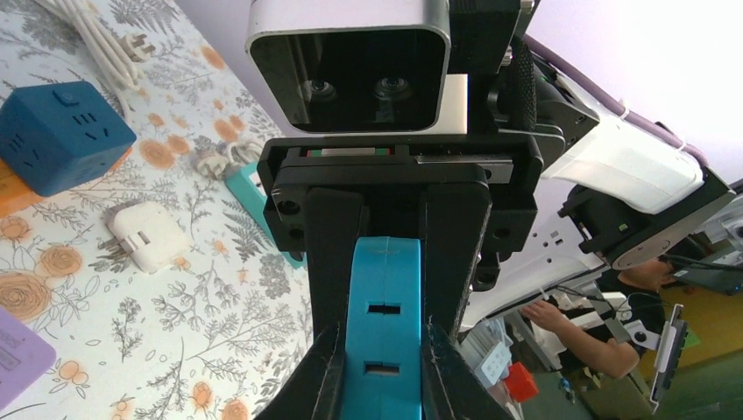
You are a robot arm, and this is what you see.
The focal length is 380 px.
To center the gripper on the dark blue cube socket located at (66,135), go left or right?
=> left
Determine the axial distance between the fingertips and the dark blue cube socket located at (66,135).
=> 18.8 centimetres
